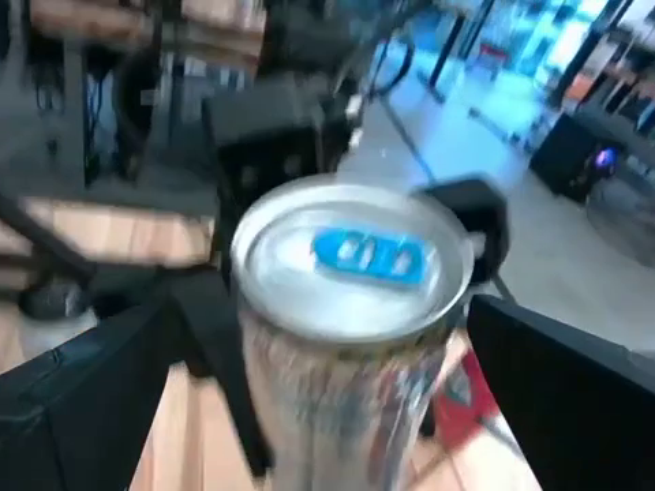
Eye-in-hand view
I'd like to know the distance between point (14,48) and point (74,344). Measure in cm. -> about 158.0 cm
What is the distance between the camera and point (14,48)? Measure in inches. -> about 48.5 in
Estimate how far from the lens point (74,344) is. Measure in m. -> about 0.074 m
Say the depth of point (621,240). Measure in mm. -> about 2871 mm
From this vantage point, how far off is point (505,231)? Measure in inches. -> about 7.8 in
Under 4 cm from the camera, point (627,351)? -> no
